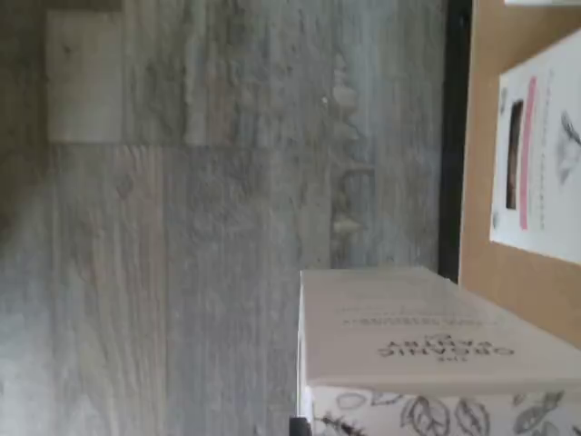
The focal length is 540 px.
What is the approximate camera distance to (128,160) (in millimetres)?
464

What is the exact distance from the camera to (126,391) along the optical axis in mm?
481

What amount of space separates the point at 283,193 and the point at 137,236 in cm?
13.1

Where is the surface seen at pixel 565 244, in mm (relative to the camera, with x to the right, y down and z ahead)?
(143, 9, 295)

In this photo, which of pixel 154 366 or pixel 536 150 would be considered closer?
pixel 536 150

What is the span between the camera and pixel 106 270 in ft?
1.548

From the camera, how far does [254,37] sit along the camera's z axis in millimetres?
460

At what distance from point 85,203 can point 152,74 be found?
0.122 m

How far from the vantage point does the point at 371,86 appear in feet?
1.533

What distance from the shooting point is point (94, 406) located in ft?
1.581

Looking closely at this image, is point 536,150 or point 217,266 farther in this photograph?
point 217,266

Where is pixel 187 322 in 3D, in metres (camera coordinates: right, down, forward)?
(-0.097, 0.083, 0.478)

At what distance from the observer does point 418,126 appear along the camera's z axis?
472 millimetres

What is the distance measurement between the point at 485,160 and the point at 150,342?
12.37 inches

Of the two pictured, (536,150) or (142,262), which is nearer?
(536,150)

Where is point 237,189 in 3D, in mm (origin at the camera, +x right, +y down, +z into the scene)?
(-53, -33, 470)

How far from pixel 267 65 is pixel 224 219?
0.135 m

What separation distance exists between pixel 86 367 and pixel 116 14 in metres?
0.300

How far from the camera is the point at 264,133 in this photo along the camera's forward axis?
466mm

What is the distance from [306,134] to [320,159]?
0.024 metres

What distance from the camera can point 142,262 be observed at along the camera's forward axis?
1.549 ft
